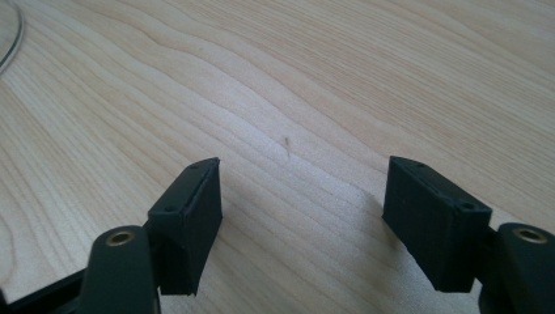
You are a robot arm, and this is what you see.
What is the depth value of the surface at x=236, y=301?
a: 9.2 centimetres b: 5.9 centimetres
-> a
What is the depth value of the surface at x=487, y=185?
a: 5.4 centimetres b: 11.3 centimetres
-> b
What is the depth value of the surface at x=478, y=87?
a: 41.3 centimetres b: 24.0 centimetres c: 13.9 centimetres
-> c
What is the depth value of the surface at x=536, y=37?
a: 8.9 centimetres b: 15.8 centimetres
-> b
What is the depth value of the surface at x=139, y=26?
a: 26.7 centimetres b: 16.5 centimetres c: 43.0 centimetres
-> b
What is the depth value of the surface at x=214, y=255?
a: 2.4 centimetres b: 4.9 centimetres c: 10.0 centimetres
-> c
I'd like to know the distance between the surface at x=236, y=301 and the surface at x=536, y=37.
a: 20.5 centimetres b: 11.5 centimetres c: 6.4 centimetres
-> a
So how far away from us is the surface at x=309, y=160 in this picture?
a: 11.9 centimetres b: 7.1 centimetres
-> a
